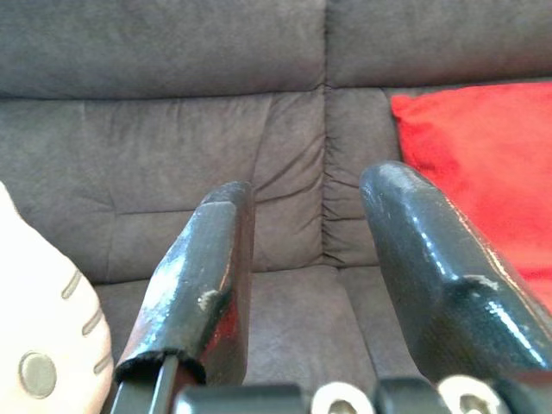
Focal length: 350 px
Query: For this image, determine the depth of point (177,23).
(A) 29 cm (B) 54 cm
Result: B
Query: Can you tell if point (151,228) is closer to the camera than point (46,368)?
(A) Yes (B) No
Result: B
Query: Tell me the distance between point (79,52) and point (46,368).
(A) 46 cm (B) 72 cm (C) 19 cm (D) 29 cm
Result: A
Query: Taking depth into account, what's the distance between point (151,228) and point (177,23)?
(A) 122 cm (B) 33 cm (C) 64 cm (D) 17 cm
Result: B
Query: Quick one: depth of point (367,106)?
(A) 96 cm (B) 38 cm (C) 60 cm
Result: C
Query: Where along the depth axis is point (187,203), counting from the camera?
(A) 249 cm (B) 59 cm (C) 121 cm
Result: B
Query: Between point (65,132) and point (187,203), what's the distance?
(A) 23 cm (B) 34 cm
Result: A
